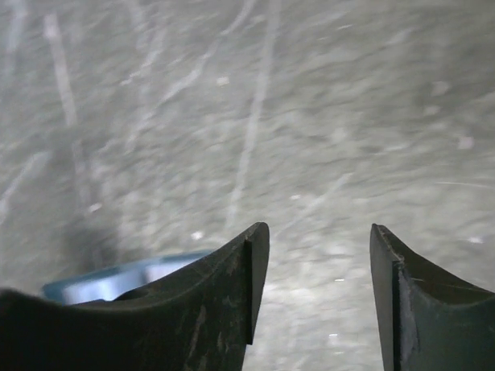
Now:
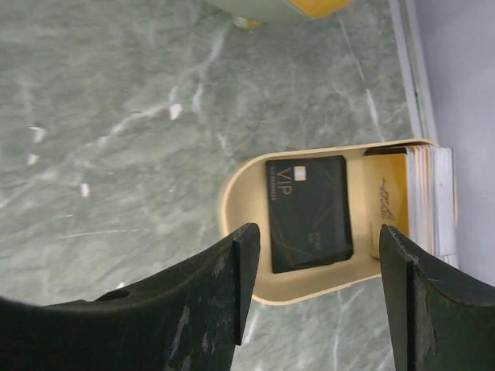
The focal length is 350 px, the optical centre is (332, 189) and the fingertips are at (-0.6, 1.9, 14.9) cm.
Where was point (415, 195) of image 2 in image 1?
out of view
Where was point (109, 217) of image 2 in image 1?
[481, 172]
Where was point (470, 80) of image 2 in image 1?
out of view
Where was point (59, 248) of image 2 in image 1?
[436, 191]
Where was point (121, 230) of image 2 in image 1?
[487, 186]
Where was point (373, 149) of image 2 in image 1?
out of view
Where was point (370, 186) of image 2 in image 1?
out of view
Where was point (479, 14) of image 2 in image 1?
out of view
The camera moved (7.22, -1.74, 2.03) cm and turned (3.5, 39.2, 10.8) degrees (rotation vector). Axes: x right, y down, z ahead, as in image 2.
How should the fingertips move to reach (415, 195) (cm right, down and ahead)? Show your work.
In image 1: out of view, so can't triangulate
Estimated depth ~ 25.8 cm
Right of the camera = (x - centre x) * depth / focal length = (415 - 332) * 25.8 / 350 = 6.1 cm
Down from the camera = (y - centre y) * depth / focal length = (195 - 189) * 25.8 / 350 = 0.4 cm
Offset = (right, down, depth) - fingertips = (6.1, 0.4, 25.8) - (-0.6, 1.9, 14.9) = (6.7, -1.5, 10.9) cm
If I closed now, would that point be between the fingertips? no
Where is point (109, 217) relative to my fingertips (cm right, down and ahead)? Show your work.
In image 1: (481, 172)
Lens distortion: small
With the camera's turn undone = (481, 172) rotated by (-3.5, -39.2, -10.8) degrees = (228, 191)
Parallax in x = 228 - 109 = 119 px
Pixels from centre = 228 - 332 = -104 px
Depth = (focal length * move right - pixels from centre * move ahead) / parallax = (350 * 7.22 - (-104) * 2.03) / 119 = (2527 - (-211.12)) / 119 = 2738.12 / 119 = 23.0 cm
Right of the camera ~ -14.8 cm
Down from the camera ~ 1.9 cm
Offset = (right, down, depth) - fingertips = (-14.8, 1.9, 23.0) - (-0.6, 1.9, 14.9) = (-14.2, 0.0, 8.1) cm
If I closed now, would that point be between the fingertips? no
